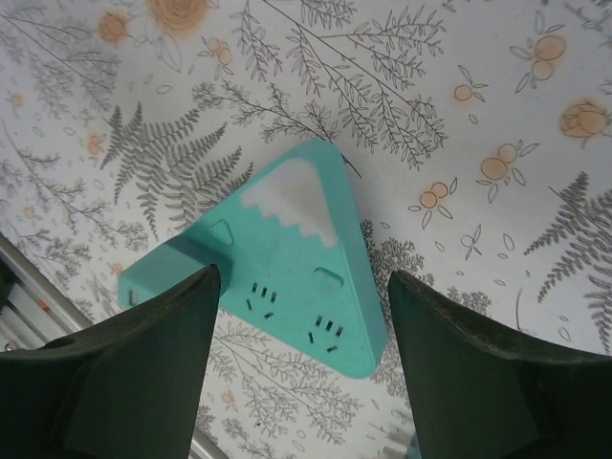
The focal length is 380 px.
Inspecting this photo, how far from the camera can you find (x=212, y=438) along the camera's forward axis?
0.30 metres

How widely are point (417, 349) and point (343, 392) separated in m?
0.17

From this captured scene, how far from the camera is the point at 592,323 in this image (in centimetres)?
20.0

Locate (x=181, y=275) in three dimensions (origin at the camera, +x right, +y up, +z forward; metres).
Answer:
(-0.066, -0.025, 0.196)

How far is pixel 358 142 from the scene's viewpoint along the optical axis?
0.716ft

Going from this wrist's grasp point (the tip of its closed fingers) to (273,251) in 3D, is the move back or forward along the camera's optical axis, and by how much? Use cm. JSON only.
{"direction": "forward", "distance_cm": 5.7}

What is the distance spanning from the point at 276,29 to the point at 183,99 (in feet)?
0.25

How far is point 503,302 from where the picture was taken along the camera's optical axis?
8.34 inches

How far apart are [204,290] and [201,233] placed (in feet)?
0.33

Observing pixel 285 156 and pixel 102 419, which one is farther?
pixel 285 156

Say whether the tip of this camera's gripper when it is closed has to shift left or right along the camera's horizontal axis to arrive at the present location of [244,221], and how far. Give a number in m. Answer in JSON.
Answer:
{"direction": "left", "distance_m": 0.033}

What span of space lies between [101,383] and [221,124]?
0.20m

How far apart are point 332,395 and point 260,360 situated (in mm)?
56

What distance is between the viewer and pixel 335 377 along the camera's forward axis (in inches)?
10.04

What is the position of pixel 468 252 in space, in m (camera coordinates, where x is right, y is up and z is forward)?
(0.091, -0.014, 0.212)

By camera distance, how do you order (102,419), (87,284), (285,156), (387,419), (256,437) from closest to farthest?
(102,419), (285,156), (387,419), (256,437), (87,284)

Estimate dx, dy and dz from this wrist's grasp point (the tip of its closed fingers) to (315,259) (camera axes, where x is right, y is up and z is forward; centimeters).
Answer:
(0.5, 0.3, 4.8)

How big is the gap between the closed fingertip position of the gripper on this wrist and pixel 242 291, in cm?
8.7

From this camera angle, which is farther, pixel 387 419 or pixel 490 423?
pixel 387 419

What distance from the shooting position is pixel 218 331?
27.7 cm

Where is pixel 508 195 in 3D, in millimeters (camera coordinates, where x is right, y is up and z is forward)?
(107, 17, 200)

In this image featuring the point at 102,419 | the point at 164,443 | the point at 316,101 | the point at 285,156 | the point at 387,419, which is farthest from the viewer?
the point at 387,419

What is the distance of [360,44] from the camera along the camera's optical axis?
206 millimetres

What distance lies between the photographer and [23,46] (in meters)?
0.28

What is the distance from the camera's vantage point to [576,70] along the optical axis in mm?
179

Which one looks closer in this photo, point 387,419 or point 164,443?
point 164,443

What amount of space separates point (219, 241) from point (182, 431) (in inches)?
4.85
